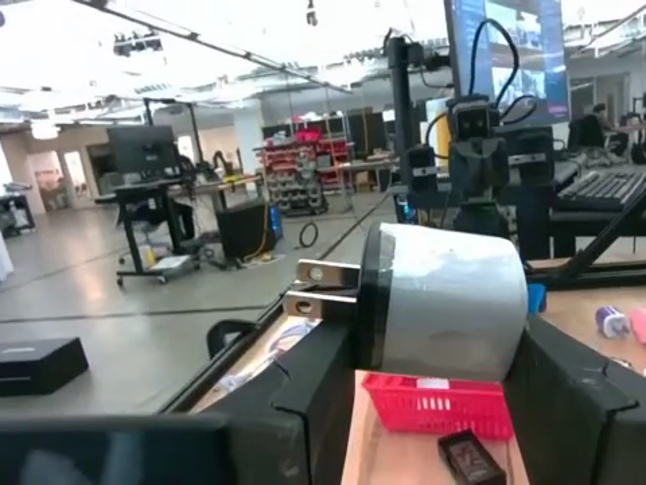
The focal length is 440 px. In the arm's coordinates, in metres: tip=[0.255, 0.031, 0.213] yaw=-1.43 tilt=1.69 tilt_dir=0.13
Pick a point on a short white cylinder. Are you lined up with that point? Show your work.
Short white cylinder: pixel (446, 303)
Spot straight below the gripper: (429, 322)
Gap right in the image ≈ 0.003 m
Gap up in the image ≈ -0.018 m (measured in the arm's xy plane; from this camera angle, the point appears above the landing spot)
Image right, in the arm's axes = (cos(yaw), sin(yaw)) = (cos(-1.43), sin(-1.43)) = (0.140, -0.990)
Image up, in the arm's axes = (-sin(yaw), cos(yaw)) = (0.990, 0.140)
Move = gap right * image right + gap up * image up = 0.003 * (0.140, -0.990) + (-0.018) * (0.990, 0.140) = (-0.017, -0.005) m
Goal = tip + move = (0.255, 0.031) + (-0.017, -0.005) = (0.238, 0.026) m
Length of the move = sqrt((-0.017)^2 + (-0.005)^2) = 0.018 m
Lined up (within 0.02 m)? 0.018 < 0.02, so yes
